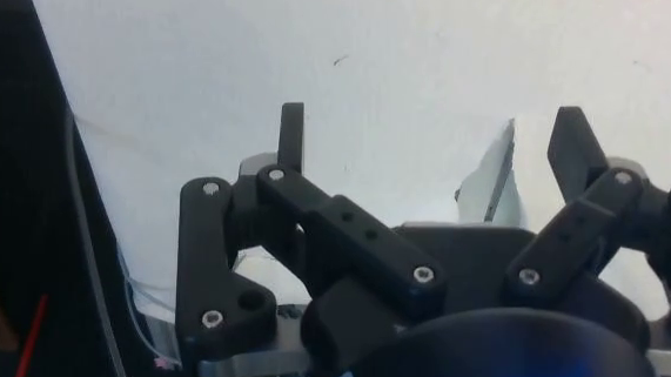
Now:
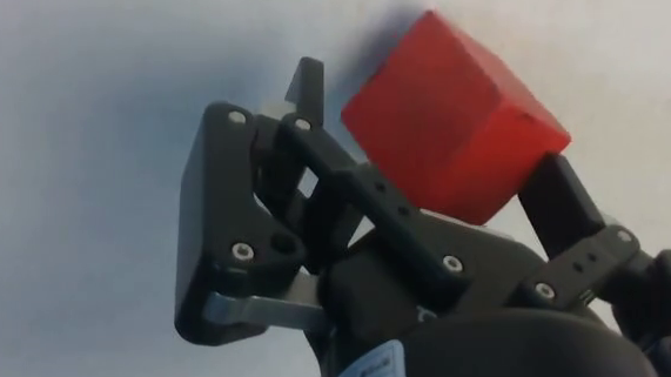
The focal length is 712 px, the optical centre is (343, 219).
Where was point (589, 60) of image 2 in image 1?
out of view
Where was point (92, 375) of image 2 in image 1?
[165, 73]
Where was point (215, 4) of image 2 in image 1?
out of view
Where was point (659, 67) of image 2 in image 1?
out of view
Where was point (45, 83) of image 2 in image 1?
out of view
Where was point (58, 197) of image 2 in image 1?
out of view
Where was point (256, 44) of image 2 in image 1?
out of view
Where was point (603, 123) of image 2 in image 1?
out of view
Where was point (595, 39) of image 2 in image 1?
out of view
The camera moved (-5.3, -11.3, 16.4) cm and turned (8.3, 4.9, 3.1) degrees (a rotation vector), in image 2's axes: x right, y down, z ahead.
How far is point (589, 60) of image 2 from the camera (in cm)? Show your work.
Match in image 1: out of view, so can't triangulate
Depth by eye ≈ 28.2 cm
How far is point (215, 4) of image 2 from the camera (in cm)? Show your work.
Match in image 1: out of view, so can't triangulate
Depth by eye ≈ 25.7 cm
